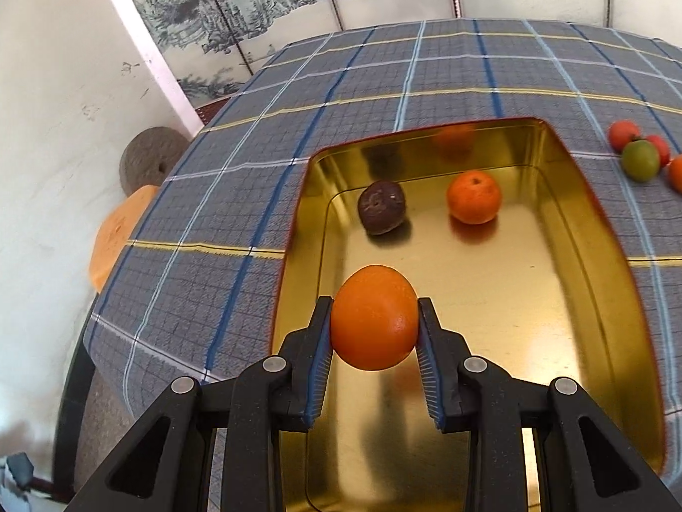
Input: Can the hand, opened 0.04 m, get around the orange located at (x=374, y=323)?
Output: Yes
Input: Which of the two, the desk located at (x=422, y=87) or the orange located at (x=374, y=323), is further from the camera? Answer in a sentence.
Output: Checking the desk located at (x=422, y=87) against the orange located at (x=374, y=323), the farther from the camera turns out to be the desk.
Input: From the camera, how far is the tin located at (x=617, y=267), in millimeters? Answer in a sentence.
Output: The z-distance from the camera to the tin located at (x=617, y=267) is 120 mm.
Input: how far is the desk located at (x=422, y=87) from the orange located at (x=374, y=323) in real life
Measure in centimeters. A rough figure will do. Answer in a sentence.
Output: The orange located at (x=374, y=323) and the desk located at (x=422, y=87) are 32 cm apart.
